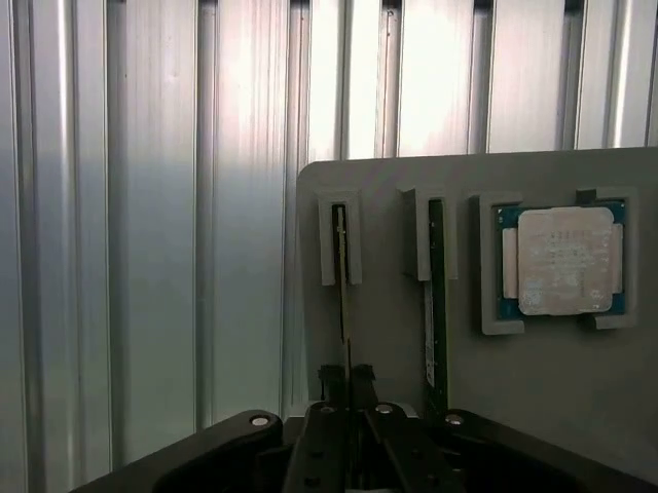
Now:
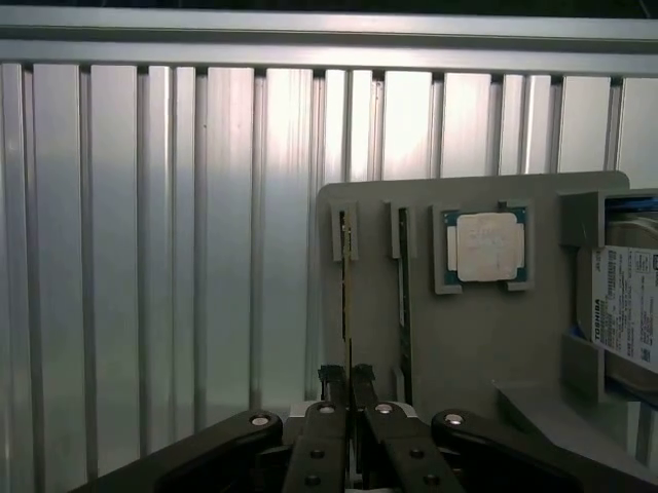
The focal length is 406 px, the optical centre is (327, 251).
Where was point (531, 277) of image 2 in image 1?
[632, 308]
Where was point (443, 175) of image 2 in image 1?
[491, 150]
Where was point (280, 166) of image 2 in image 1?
[240, 138]
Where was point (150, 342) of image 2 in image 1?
[43, 406]
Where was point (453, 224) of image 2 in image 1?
[512, 225]
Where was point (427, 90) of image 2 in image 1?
[466, 23]
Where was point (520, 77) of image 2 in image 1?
[610, 2]
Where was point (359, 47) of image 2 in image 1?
out of view
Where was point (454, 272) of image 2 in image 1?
[513, 301]
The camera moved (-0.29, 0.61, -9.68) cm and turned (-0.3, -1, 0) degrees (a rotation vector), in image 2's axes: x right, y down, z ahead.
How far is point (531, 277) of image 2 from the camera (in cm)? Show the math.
Match in image 1: (632, 308)
Lens distortion: small
Without the rotation = (632, 308) rotated by (0.3, 1, 0) degrees = (643, 307)
Shift in x = 643 - 531 = 112 px
Pixels from centre = 643 - 327 = 316 px
Depth = (focal length × move right - pixels from centre × move ahead) / shift = (406 × (-0.29) - 316 × (-9.68)) / 112 = (-117.74 - (-3058.88)) / 112 = 2941.14 / 112 = 26.3 cm
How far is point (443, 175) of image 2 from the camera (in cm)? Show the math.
Match in image 1: (491, 150)
Lens distortion: small
Without the rotation = (491, 150) rotated by (0.3, 1, 0) degrees = (500, 147)
Shift in x = 500 - 443 = 57 px
Pixels from centre = 500 - 327 = 173 px
Depth = (focal length × move right - pixels from centre × move ahead) / shift = (406 × (-0.29) - 173 × (-9.68)) / 57 = (-117.74 - (-1674.64)) / 57 = 1556.9 / 57 = 27.3 cm
